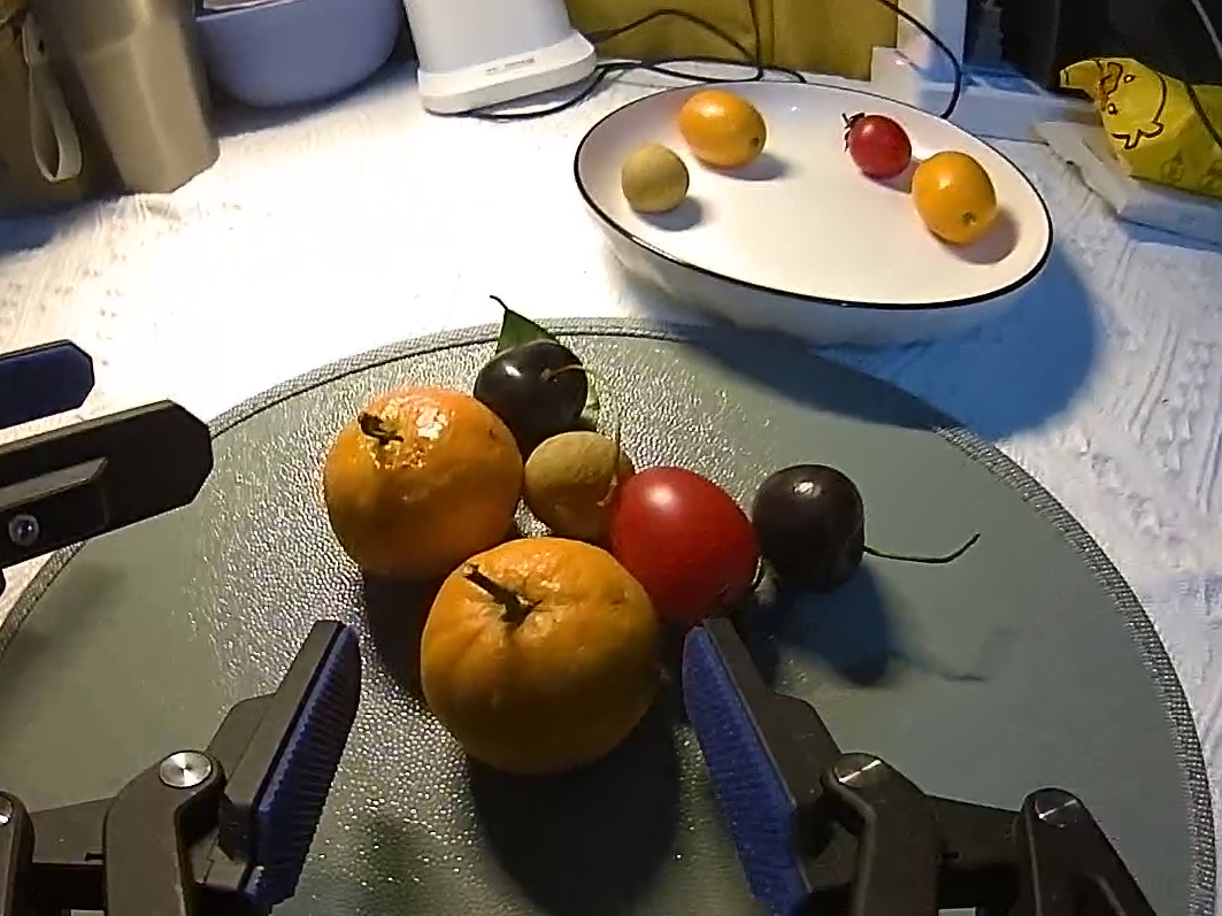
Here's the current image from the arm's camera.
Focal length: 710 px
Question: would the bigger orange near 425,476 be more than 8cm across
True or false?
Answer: false

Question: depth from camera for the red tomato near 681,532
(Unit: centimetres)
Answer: about 12.7cm

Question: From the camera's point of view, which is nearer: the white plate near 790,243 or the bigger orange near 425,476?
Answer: the bigger orange

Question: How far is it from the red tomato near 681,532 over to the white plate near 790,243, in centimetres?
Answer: about 14.4cm

